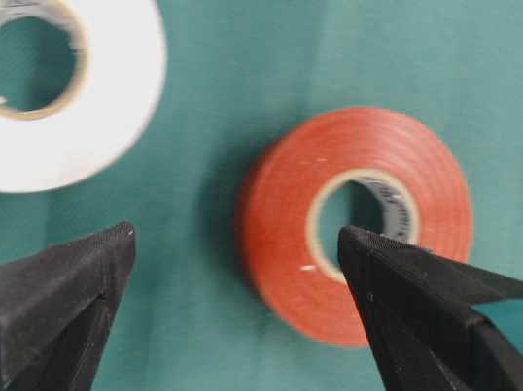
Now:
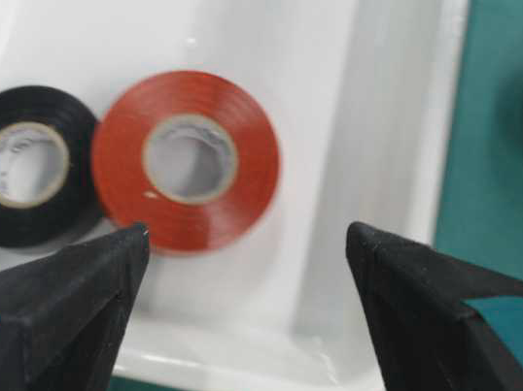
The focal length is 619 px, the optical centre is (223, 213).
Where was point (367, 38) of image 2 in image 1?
out of view
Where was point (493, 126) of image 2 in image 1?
out of view
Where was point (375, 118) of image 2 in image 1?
out of view
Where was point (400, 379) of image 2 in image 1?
on the gripper
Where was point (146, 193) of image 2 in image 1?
moved
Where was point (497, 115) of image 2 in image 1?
out of view
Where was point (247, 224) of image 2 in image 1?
out of view
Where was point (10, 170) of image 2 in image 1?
out of view
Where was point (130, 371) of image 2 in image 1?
out of view
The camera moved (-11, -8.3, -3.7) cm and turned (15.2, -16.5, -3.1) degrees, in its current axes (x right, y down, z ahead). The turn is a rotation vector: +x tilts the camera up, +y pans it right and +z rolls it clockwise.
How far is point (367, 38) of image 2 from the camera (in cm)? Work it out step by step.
Match in image 1: out of view, so can't triangulate
Depth ≈ 27.9 cm
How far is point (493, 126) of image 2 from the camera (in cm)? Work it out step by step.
Match in image 1: out of view, so can't triangulate
Depth ≈ 26.8 cm
